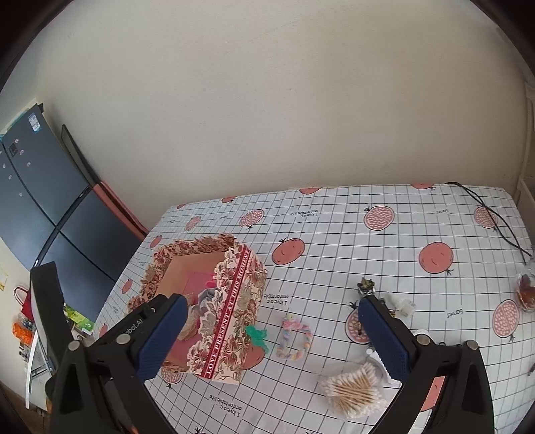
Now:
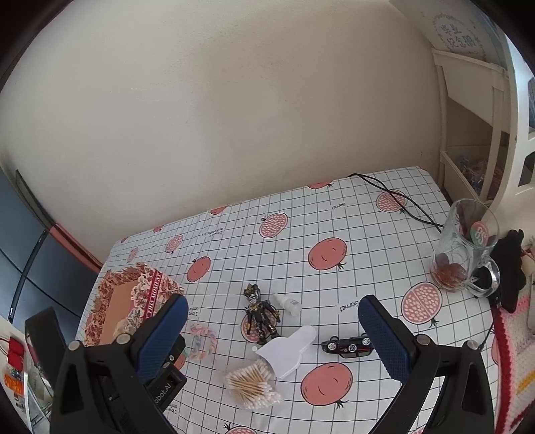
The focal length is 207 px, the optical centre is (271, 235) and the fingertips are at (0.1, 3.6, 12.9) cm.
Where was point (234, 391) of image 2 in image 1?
[336, 399]
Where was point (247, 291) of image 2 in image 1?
[364, 285]
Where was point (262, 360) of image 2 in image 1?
[372, 364]
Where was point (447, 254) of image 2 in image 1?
[529, 277]
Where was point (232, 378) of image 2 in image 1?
[336, 383]
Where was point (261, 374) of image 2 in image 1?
[369, 379]
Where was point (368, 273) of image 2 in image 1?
[471, 283]
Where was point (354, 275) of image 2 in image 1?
[459, 284]
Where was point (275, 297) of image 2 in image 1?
[389, 296]
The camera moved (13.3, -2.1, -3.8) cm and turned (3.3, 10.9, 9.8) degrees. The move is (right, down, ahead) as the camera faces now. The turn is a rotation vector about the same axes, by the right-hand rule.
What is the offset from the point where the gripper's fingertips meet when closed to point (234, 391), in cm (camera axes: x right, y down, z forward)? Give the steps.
Match in image 1: (336, 399)
Lens distortion: too large to triangulate
Depth by eye ≈ 23.3 cm
Right of the camera ≈ -5.3 cm
Down from the camera ≈ 22.7 cm
Offset = (right, down, depth) - fingertips = (-5.3, 22.7, 23.3) - (0.1, 3.6, 12.9) = (-5.4, 19.1, 10.4) cm
Would the fingertips close on that exact spot? no
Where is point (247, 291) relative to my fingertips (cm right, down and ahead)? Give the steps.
Match in image 1: (364, 285)
Lens distortion: too large to triangulate
Depth by eye ≈ 32.5 cm
Right of the camera ≈ -3.9 cm
Down from the camera ≈ 9.0 cm
Offset = (right, down, depth) - fingertips = (-3.9, 9.0, 32.5) - (0.1, 3.6, 12.9) = (-4.0, 5.4, 19.6) cm
Would the fingertips close on that exact spot? no
